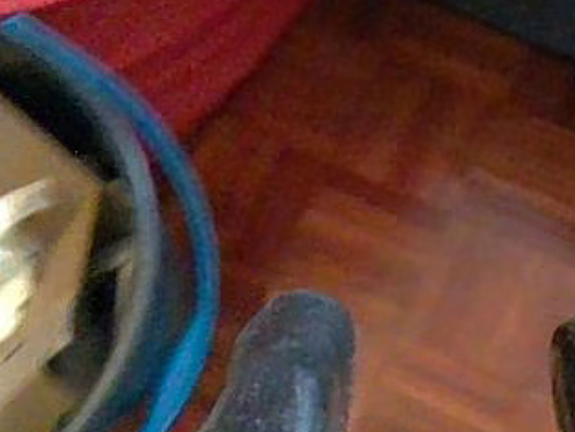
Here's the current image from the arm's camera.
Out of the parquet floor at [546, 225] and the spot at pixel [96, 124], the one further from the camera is the parquet floor at [546, 225].
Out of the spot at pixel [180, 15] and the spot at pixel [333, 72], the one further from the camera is the spot at pixel [333, 72].
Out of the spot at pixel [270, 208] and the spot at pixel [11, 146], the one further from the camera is the spot at pixel [270, 208].
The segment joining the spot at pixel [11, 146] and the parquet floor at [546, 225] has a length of 46.8 centimetres.
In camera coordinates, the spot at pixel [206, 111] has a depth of 76.3 centimetres.
